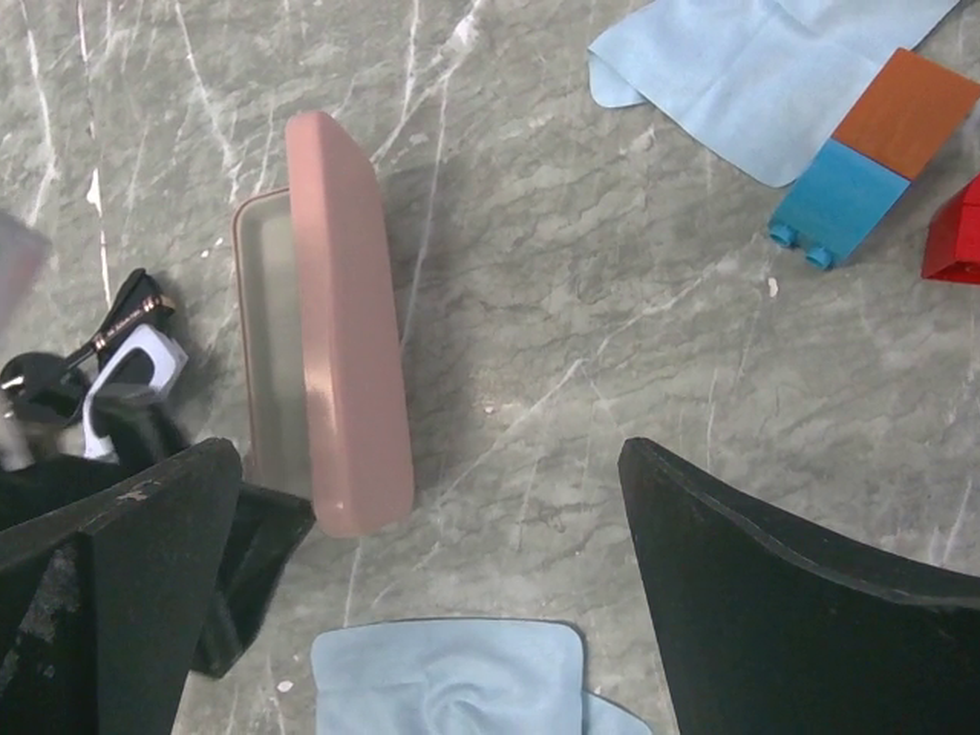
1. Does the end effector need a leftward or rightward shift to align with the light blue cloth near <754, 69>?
right
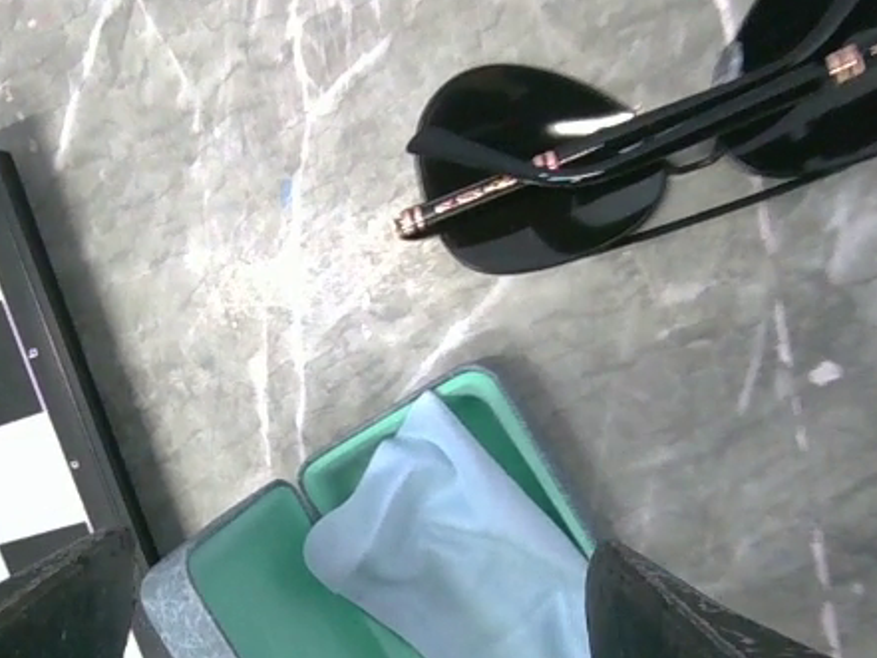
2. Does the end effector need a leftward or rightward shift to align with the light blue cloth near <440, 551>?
right
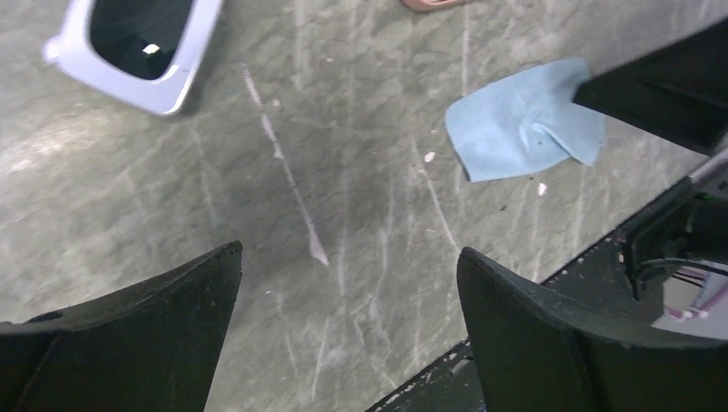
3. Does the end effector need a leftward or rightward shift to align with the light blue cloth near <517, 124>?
right
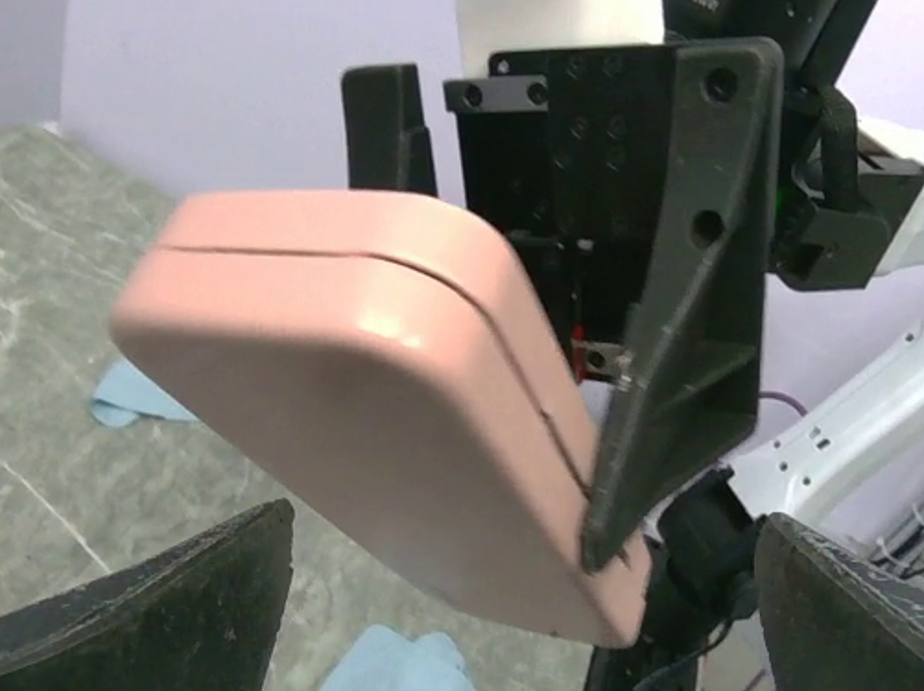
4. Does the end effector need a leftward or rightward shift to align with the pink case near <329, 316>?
left
